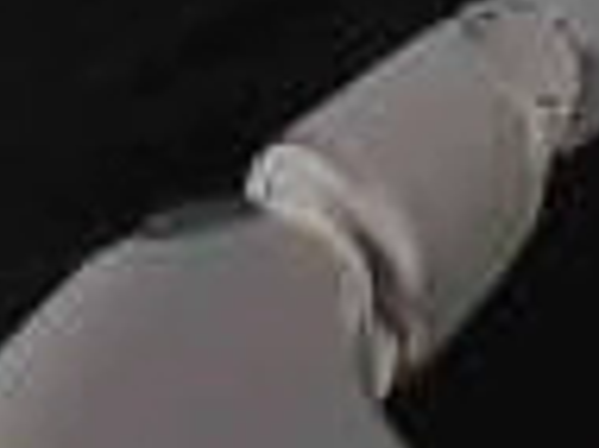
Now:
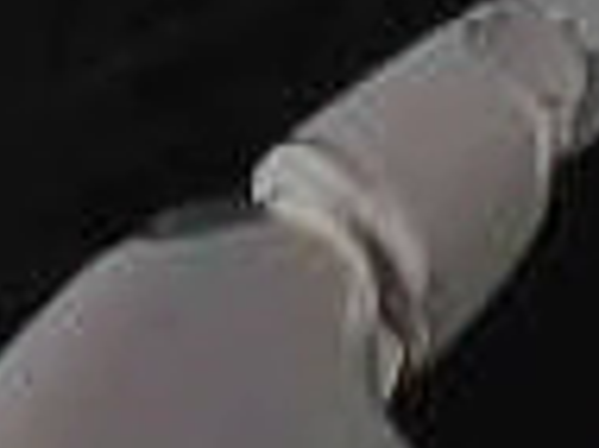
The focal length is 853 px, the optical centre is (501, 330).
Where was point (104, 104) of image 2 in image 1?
[124, 83]
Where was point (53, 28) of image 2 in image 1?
[72, 10]
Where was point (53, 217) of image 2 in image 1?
[75, 196]
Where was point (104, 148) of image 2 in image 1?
[124, 127]
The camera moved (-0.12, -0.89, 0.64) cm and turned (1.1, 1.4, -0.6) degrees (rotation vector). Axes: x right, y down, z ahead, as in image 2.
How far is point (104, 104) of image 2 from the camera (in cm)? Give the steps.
In image 1: (124, 83)
Lens distortion: too large to triangulate
Depth ≈ 106.8 cm
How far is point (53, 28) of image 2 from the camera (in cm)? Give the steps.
In image 1: (72, 10)
Lens distortion: too large to triangulate
Depth ≈ 114.1 cm
